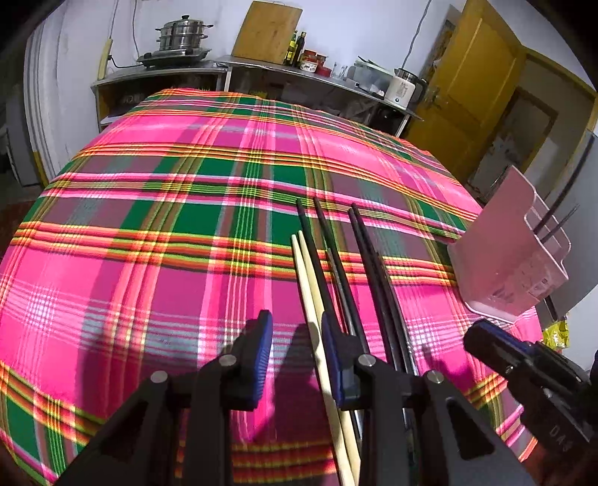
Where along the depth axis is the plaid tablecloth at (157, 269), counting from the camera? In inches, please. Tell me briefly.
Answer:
Looks like 5.2 in.
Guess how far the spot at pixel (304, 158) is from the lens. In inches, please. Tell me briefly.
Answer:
10.1 in.
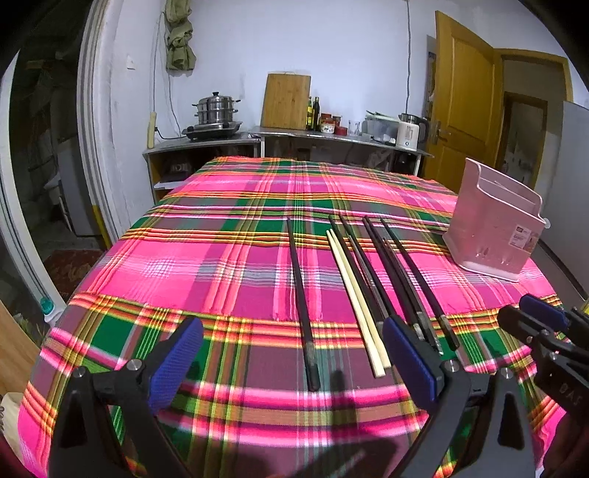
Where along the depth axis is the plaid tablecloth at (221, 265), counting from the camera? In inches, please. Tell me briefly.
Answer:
Looks like 9.0 in.
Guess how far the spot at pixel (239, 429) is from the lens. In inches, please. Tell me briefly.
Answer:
4.1 in.
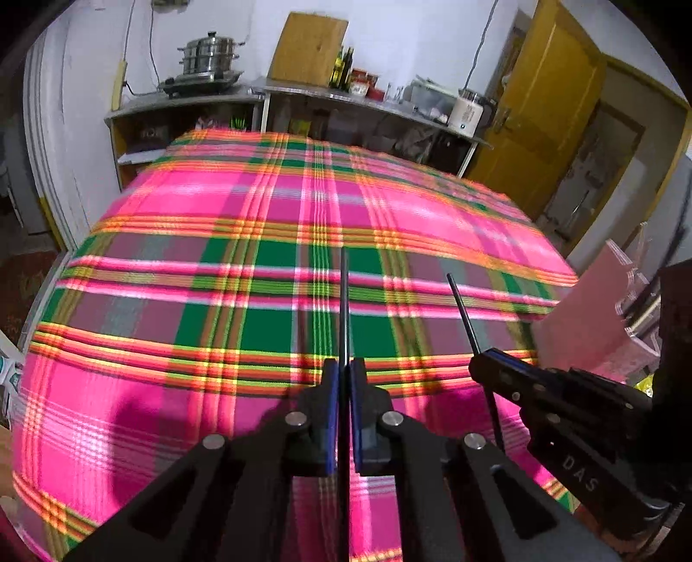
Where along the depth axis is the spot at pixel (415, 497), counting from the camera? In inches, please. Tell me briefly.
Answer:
Looks like 1.9 in.
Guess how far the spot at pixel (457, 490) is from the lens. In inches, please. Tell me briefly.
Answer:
2.2 in.
